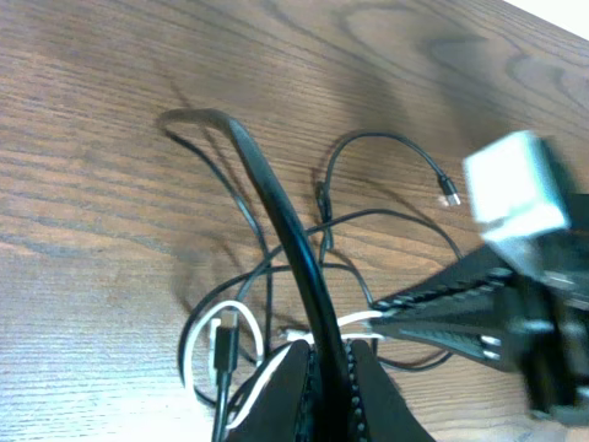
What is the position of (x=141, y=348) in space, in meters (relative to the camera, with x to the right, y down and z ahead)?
(-0.111, 0.094, 0.304)

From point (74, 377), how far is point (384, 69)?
381 mm

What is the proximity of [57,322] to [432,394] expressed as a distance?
338mm

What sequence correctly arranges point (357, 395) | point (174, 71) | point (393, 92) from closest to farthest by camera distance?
1. point (357, 395)
2. point (174, 71)
3. point (393, 92)

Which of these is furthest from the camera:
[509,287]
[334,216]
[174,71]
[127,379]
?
[334,216]

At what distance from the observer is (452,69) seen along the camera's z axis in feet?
1.45

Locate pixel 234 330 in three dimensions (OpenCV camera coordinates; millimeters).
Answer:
(-47, 88, 326)

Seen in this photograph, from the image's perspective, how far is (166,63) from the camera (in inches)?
12.93

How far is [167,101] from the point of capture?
12.84 inches

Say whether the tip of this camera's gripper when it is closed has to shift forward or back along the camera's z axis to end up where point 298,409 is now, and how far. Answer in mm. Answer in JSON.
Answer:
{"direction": "back", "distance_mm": 28}

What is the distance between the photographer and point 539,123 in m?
0.49

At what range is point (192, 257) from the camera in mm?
322

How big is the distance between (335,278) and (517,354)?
207 millimetres

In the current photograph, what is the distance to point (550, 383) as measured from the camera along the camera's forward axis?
0.534 ft

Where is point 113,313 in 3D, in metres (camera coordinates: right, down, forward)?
(-0.130, 0.067, 0.299)

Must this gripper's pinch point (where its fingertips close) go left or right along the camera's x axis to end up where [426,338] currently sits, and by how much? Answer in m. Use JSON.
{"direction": "right", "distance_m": 0.060}

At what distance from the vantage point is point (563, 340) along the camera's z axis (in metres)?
0.16

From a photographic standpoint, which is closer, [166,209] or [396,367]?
[166,209]

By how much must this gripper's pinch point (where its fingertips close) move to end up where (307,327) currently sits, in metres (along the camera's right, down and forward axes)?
(0.004, 0.060, 0.256)

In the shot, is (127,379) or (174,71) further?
(174,71)

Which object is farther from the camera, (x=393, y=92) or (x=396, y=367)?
(x=393, y=92)

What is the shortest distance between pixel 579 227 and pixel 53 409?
0.32 metres

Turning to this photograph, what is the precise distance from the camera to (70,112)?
30.1 cm

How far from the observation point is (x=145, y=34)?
1.066 ft

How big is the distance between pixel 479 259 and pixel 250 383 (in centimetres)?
21.8

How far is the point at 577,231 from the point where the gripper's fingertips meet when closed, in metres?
0.09

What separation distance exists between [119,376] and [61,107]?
197 mm
